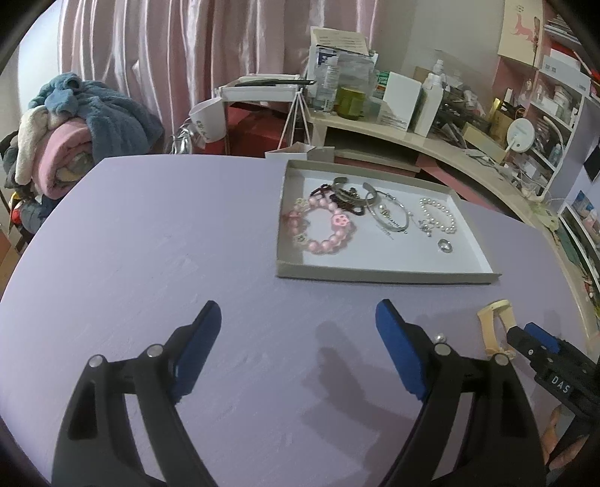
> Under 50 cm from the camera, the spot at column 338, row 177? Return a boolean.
True
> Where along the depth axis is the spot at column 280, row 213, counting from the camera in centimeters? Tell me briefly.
24.2 cm or so.
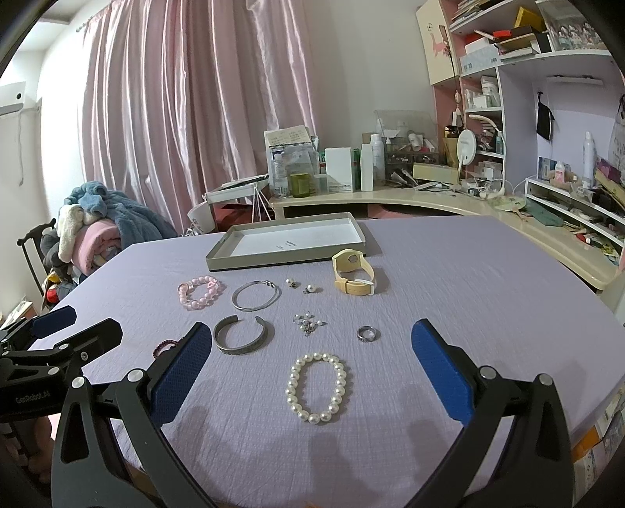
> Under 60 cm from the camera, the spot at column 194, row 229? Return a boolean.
False
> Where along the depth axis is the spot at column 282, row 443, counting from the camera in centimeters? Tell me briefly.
14.8 cm or so.
